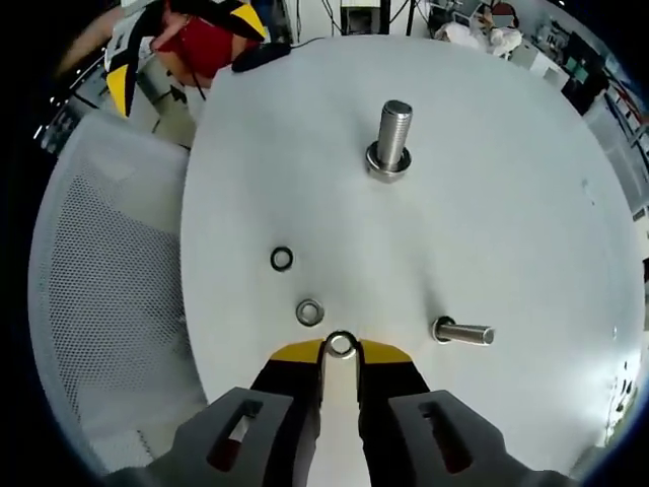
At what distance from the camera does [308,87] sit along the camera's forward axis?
22.0cm

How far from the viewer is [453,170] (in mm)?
168

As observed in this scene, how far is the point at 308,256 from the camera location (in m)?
0.155

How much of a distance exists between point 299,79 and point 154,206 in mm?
248

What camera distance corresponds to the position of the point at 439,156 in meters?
0.173

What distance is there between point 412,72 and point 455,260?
28.5cm

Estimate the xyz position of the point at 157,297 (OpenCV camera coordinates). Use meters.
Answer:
(-0.172, 0.049, 0.156)

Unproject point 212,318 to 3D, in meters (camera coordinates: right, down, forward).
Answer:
(-0.096, 0.056, 0.148)

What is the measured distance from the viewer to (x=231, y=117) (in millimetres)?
218

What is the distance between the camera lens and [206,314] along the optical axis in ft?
0.489

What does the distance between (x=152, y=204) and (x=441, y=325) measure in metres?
0.297

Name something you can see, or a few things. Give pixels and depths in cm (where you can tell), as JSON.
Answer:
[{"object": "mesh chair", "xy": [100, 283]}, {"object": "small washer", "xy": [341, 343], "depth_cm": 13.2}, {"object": "small upright bolt", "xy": [462, 333], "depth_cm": 9.7}, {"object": "large upright bolt", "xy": [392, 135], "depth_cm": 12.5}]

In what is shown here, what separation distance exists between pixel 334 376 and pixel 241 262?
110mm

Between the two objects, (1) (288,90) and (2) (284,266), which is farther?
(1) (288,90)

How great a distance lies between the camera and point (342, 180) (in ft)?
0.565

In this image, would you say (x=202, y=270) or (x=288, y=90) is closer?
(x=202, y=270)

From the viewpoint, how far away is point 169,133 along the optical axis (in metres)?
1.219
